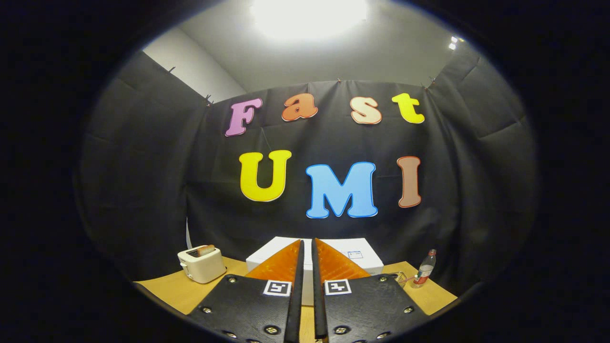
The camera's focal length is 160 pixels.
**Question:** Which one is closer up, the cream toaster at [202, 264] or the spot at pixel [223, 156]?
1. the cream toaster at [202, 264]
2. the spot at pixel [223, 156]
**Answer:** 1

**Question:** Tell me by how much the spot at pixel [283, 98] is farther from the camera than the spot at pixel [312, 225].
1. 26.5 inches
2. 7.8 inches
3. 11.7 inches
4. 17.6 inches
**Answer:** 2

**Question:** Which of these two is further from the camera: the microwave at [367, 259], the spot at pixel [256, 221]?
1. the spot at pixel [256, 221]
2. the microwave at [367, 259]
**Answer:** 1

